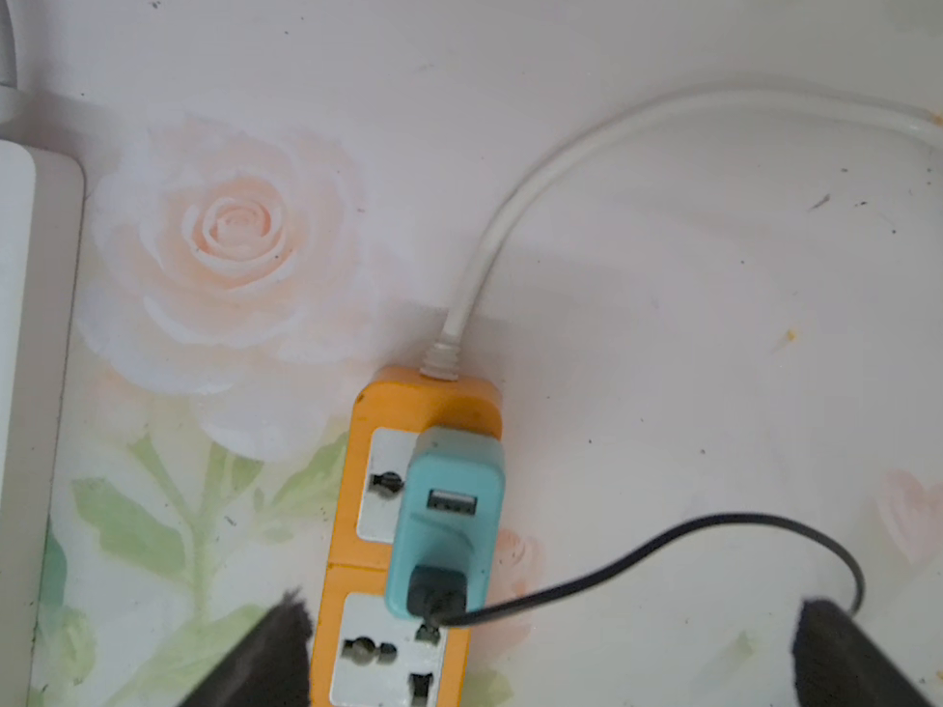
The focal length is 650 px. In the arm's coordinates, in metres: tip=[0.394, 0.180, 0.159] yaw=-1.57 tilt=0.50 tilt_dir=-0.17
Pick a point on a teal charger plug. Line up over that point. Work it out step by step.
Teal charger plug: at (450, 493)
Spot straight below the gripper: (519, 414)
Gap right in the picture ≈ -0.021 m
Gap up in the picture ≈ -0.004 m
Picture right, in the arm's axes = (cos(yaw), sin(yaw)) = (cos(-1.57), sin(-1.57)) = (0.001, -1.000)
Picture up, in the arm's axes = (-sin(yaw), cos(yaw)) = (1.000, 0.001)
Move = gap right · picture right + gap up · picture up = -0.021 · (0.001, -1.000) + (-0.004) · (1.000, 0.001) = (-0.004, 0.021) m
Target = tip + move = (0.394, 0.180) + (-0.004, 0.021) = (0.390, 0.201) m
Distance to move = √((-0.004)² + 0.021²) = 0.021 m
Lined up before moving (within 0.02 m)? 0.021 ≥ 0.02, so no
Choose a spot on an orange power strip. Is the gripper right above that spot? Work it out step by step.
Orange power strip: at (386, 665)
Spot straight below the gripper: (519, 414)
Gap right in the picture ≈ -0.044 m
Gap up in the picture ≈ -0.069 m
Picture right, in the arm's axes = (cos(yaw), sin(yaw)) = (cos(-1.57), sin(-1.57)) = (0.001, -1.000)
Picture up, in the arm's axes = (-sin(yaw), cos(yaw)) = (1.000, 0.001)
Move = gap right · picture right + gap up · picture up = -0.044 · (0.001, -1.000) + (-0.069) · (1.000, 0.001) = (-0.069, 0.044) m
Target = tip + move = (0.394, 0.180) + (-0.069, 0.044) = (0.325, 0.224) m
Distance to move = √((-0.069)² + 0.044²) = 0.082 m
Lined up (within 0.02 m)? 0.082 ≥ 0.02, so no
